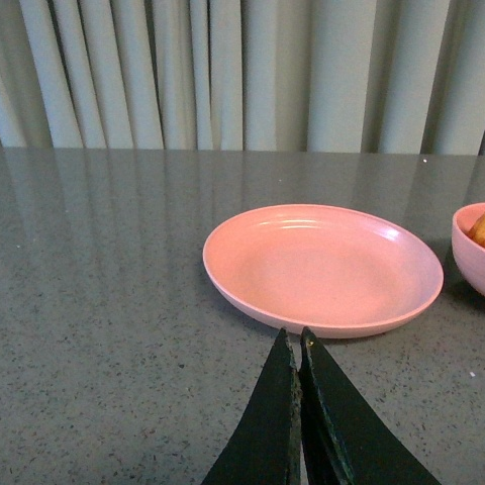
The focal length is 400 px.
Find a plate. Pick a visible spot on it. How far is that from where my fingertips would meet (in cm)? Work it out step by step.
Where the fingertips would meet: at (285, 333), depth ≈ 10.2 cm
Plate: at (338, 272), depth ≈ 35.4 cm
Ahead = object depth - fingertip depth = 35.4 - 10.2 = 25.2 cm
Right of the fingertips ≈ 6.9 cm
Down from the fingertips ≈ 0.0 cm
Straight-line distance = sqrt(ahead^2 + right^2 + down^2) = sqrt(25.2^2 + 6.9^2 + 0.0^2) = 26.1 cm
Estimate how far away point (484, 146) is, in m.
0.73
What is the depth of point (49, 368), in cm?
25.6
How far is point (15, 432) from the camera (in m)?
0.21
